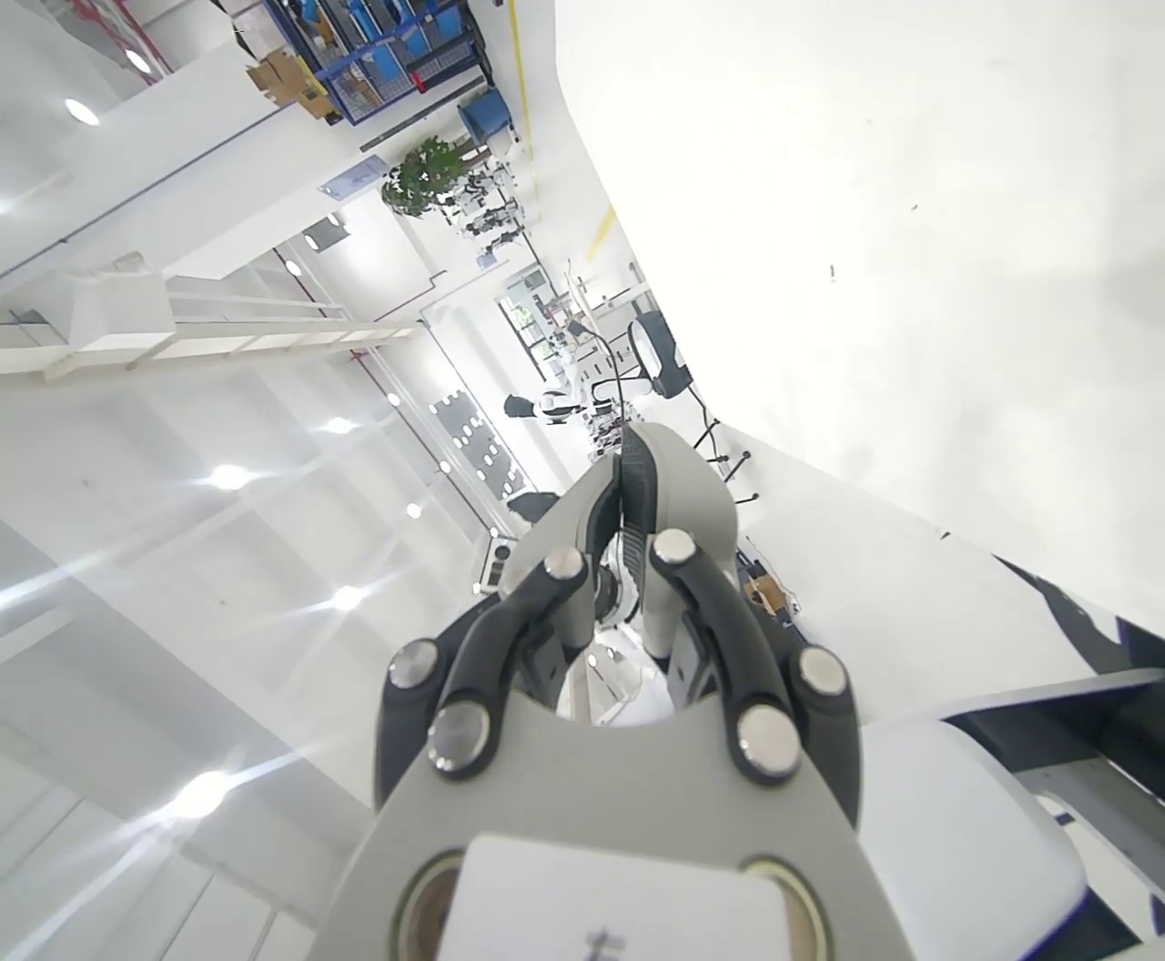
Camera distance of the potted plant seen at (430,168)?
1) 2.86 m 2) 4.56 m
2
Could you work out the distance between the potted plant seen at (430,168) and the white sticker seen at (528,899)?
1) 9.05 m 2) 5.92 m
2
the depth at the white sticker seen at (528,899)?
1) 0.04 m 2) 0.07 m
1
length the potted plant seen at (430,168) please
1) 1.02 m 2) 1.55 m
1
